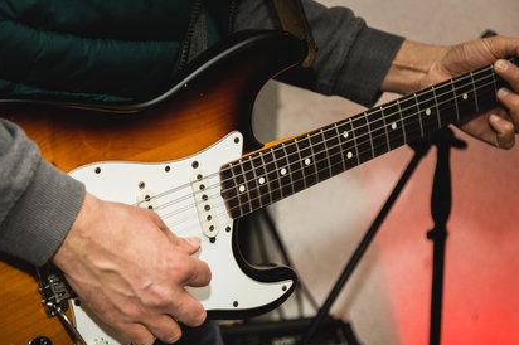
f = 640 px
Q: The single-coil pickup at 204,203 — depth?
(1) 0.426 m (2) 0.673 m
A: 2
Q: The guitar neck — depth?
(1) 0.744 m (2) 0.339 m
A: 1
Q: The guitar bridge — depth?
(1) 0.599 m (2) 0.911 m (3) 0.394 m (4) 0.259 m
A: 1
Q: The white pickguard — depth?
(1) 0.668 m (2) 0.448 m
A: 1
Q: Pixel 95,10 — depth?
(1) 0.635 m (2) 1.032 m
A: 1
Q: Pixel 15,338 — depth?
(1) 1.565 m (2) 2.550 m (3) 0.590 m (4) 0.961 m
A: 3
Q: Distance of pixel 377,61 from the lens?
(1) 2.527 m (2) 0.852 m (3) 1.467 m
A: 2
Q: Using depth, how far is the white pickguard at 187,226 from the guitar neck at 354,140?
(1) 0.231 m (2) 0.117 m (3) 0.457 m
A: 1
